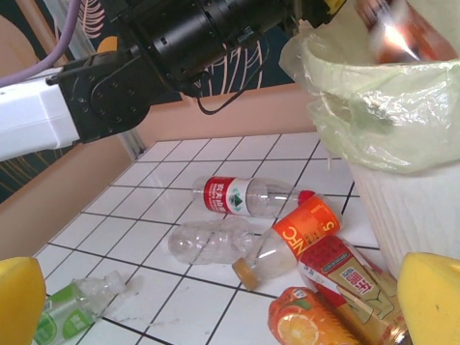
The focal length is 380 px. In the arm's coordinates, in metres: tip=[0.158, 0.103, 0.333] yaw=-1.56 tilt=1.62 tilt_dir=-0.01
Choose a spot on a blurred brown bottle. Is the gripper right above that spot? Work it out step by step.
Blurred brown bottle: pixel (390, 23)
Going straight down, the gripper lands: below the picture
Offset right in the picture ≈ 0.136 m
Offset up in the picture ≈ 0.226 m
Picture right, in the arm's axes = (cos(yaw), sin(yaw)) = (cos(-1.56), sin(-1.56)) = (0.011, -1.000)
Picture up, in the arm's axes = (-sin(yaw), cos(yaw)) = (1.000, 0.011)
Move = offset right * picture right + offset up * picture up = 0.136 * (0.011, -1.000) + 0.226 * (1.000, 0.011) = (0.227, -0.134) m
Goal = tip + move = (0.158, 0.103) + (0.227, -0.134) = (0.385, -0.031) m
Distance to move = sqrt(0.227^2 + (-0.134)^2) = 0.264 m
Lined up (within 0.02 m)? 0.264 >= 0.02, so no
